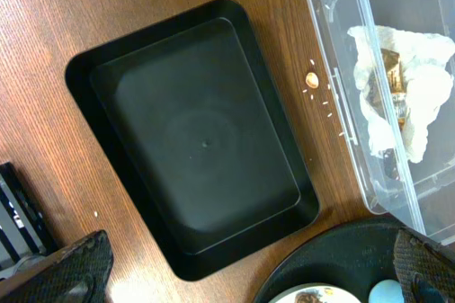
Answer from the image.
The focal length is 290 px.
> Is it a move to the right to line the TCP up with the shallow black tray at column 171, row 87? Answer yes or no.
No.
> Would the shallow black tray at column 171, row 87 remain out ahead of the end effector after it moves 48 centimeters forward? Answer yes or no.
No.
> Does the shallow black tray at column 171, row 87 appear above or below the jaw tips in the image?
Above.
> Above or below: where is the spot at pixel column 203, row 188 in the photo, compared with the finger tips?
Above.
